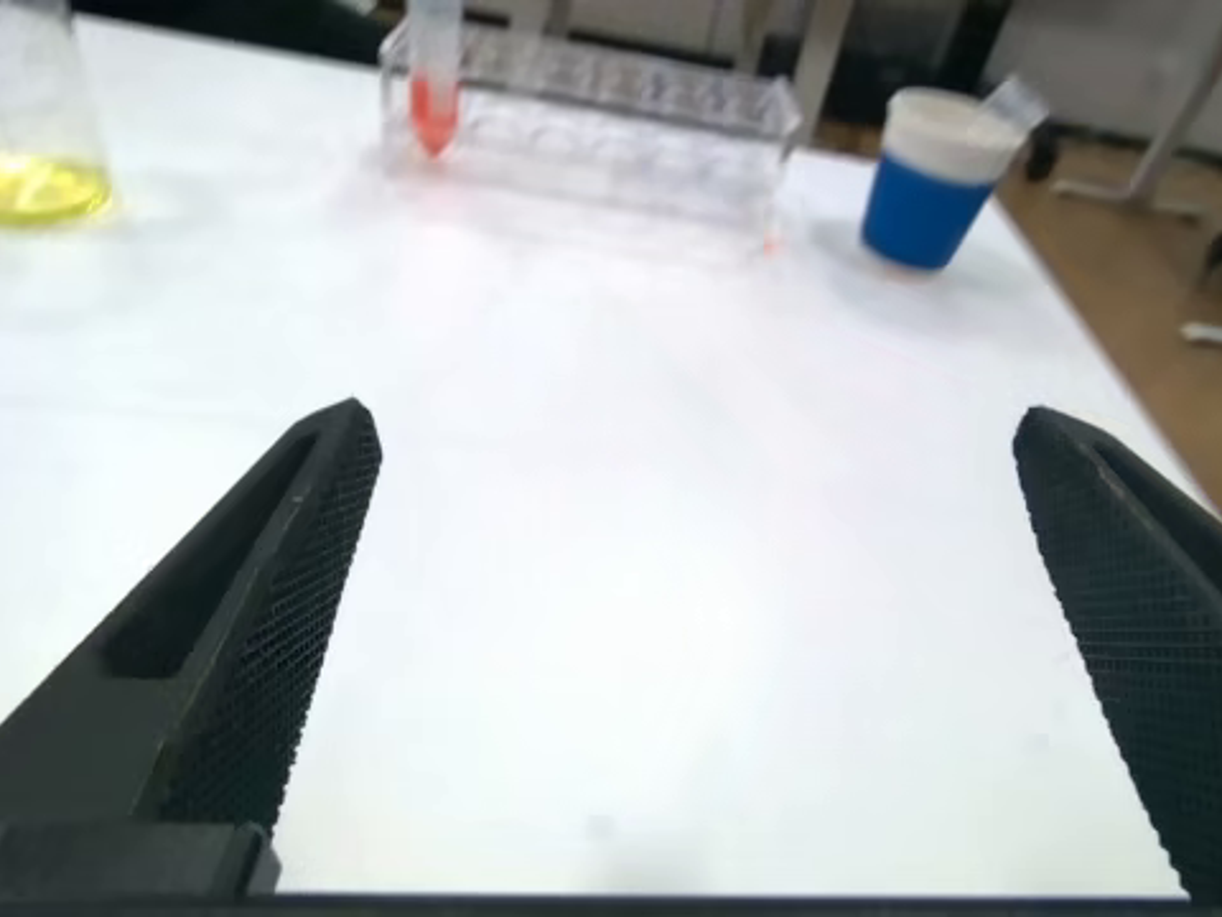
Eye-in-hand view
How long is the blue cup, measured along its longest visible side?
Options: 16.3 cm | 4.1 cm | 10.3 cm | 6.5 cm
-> 10.3 cm
